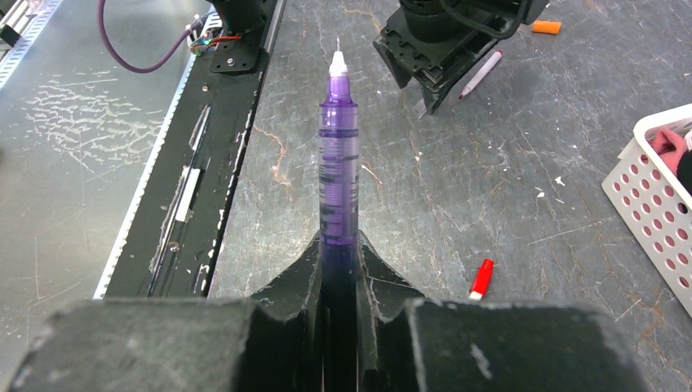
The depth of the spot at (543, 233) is 13.0 in.
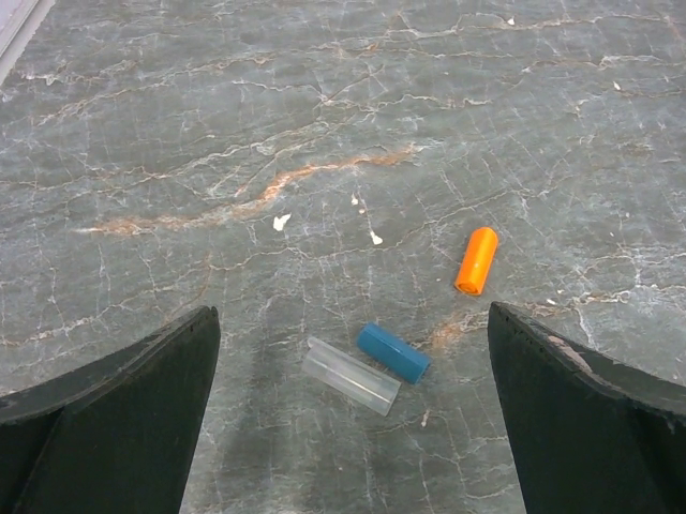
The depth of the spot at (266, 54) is 11.3 in.
